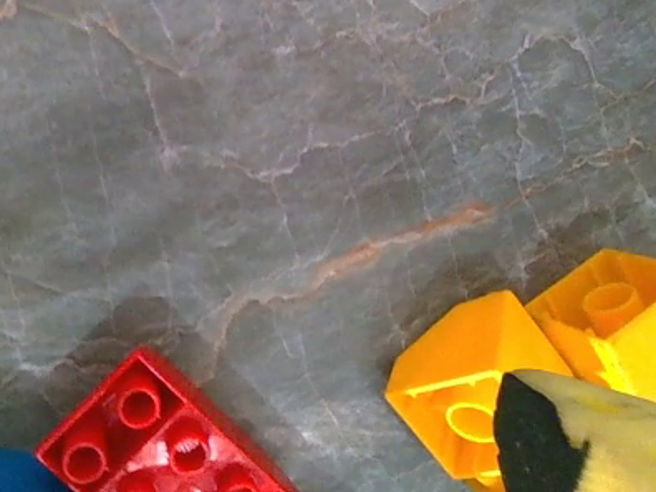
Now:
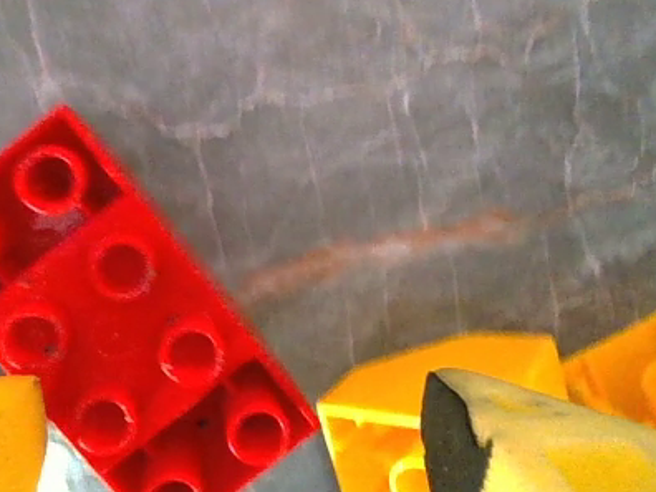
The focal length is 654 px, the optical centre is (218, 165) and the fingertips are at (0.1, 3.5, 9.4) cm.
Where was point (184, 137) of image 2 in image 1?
[264, 179]
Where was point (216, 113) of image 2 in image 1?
[283, 159]
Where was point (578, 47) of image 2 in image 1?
[515, 86]
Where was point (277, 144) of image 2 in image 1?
[326, 175]
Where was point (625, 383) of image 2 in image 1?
[572, 307]
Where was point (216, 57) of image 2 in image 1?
[279, 121]
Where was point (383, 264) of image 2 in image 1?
[405, 248]
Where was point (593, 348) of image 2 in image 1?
[550, 288]
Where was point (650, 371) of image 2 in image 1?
[587, 297]
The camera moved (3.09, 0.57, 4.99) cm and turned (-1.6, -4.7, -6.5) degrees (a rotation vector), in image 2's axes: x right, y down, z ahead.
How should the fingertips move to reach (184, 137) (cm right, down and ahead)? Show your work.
Same point in image 1: (264, 179)
Lens distortion: small
Without the rotation = (264, 179) rotated by (1.6, 4.7, 6.5) degrees = (317, 169)
Shift in x = 317 - 184 = 133 px
Pixels from centre = 317 - 218 = 99 px
Depth = (focal length × move right - pixels from centre × move ahead) / shift = (654 × 3.09 - 99 × 4.99) / 133 = (2020.86 - 494.01) / 133 = 1526.85 / 133 = 11.5 cm
Right of the camera = (x - centre x) × depth / focal length = (184 - 218) × 11.5 / 654 = -0.6 cm
Down from the camera = (y - centre y) × depth / focal length = (137 - 165) × 11.5 / 654 = -0.5 cm
From the fingertips = (right, down, depth) - fingertips = (-0.6, -0.5, 11.5) - (0.1, 3.5, 9.4) = (-0.7, -4.0, 2.1) cm
If I closed now, would that point be between the fingertips? no
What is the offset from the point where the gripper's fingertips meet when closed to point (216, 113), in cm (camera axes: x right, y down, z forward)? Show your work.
Same point in image 1: (283, 159)
Lens distortion: small
Without the rotation = (283, 159) rotated by (1.6, 4.7, 6.5) degrees = (339, 151)
Shift in x = 339 - 216 = 123 px
Pixels from centre = 339 - 218 = 121 px
Depth = (focal length × move right - pixels from centre × move ahead) / shift = (654 × 3.09 - 121 × 4.99) / 123 = (2020.86 - 603.79) / 123 = 1417.07 / 123 = 11.5 cm
Right of the camera = (x - centre x) × depth / focal length = (216 - 218) × 11.5 / 654 = 0.0 cm
Down from the camera = (y - centre y) × depth / focal length = (113 - 165) × 11.5 / 654 = -0.9 cm
From the fingertips = (right, down, depth) - fingertips = (0.0, -0.9, 11.5) - (0.1, 3.5, 9.4) = (-0.1, -4.4, 2.1) cm
If I closed now, would that point be between the fingertips? no
